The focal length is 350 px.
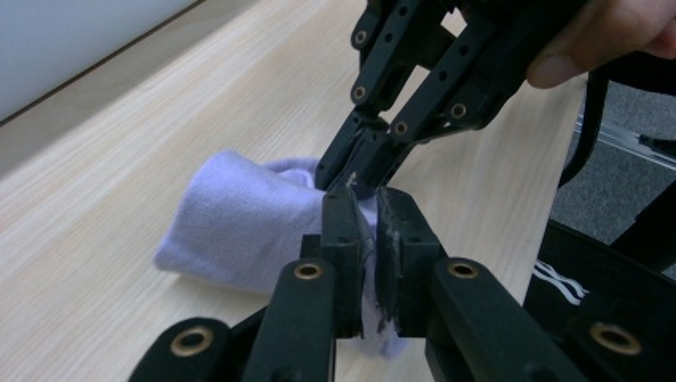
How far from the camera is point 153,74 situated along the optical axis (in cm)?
20.8

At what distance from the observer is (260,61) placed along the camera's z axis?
0.727 feet

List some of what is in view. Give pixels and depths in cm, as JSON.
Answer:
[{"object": "purple cloth", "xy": [239, 215], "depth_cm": 12.5}]

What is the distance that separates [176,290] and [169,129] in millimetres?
90

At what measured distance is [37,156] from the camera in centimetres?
17.2

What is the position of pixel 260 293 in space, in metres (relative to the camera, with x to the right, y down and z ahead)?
(-0.030, 0.039, 0.133)

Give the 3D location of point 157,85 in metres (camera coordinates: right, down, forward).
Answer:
(-0.107, -0.063, 0.204)

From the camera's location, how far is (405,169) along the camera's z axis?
0.614ft

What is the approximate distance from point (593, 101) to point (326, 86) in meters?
0.170

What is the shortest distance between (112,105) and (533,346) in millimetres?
223

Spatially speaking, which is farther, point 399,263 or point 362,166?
point 362,166

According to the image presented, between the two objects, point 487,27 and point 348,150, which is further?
point 348,150

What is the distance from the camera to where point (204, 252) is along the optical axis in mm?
131

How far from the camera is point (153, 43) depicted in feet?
0.727

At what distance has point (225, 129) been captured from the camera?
0.626 feet

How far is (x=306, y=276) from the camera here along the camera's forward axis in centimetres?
6.6

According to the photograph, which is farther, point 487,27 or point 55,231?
point 55,231
